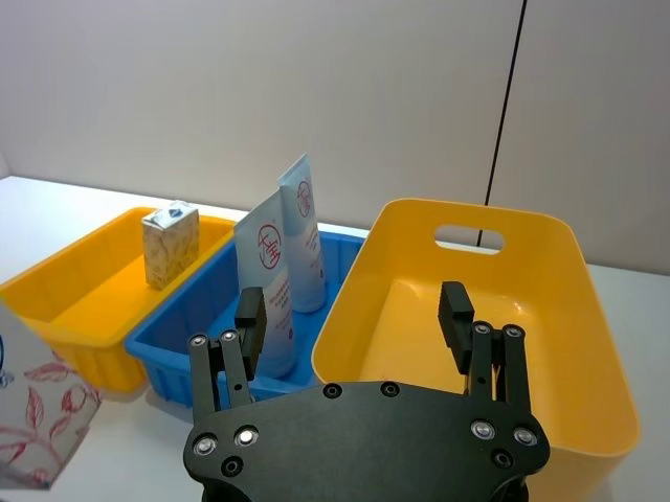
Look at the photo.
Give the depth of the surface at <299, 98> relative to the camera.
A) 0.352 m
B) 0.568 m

B

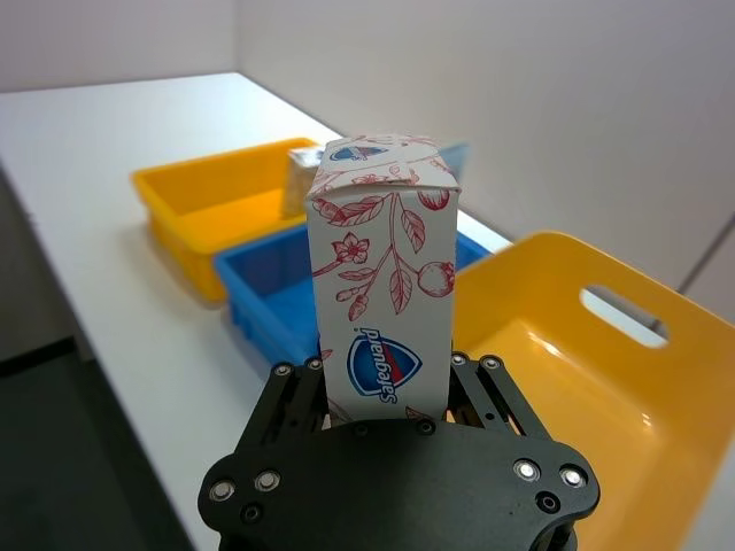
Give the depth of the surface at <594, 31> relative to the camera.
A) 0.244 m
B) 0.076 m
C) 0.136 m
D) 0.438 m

D

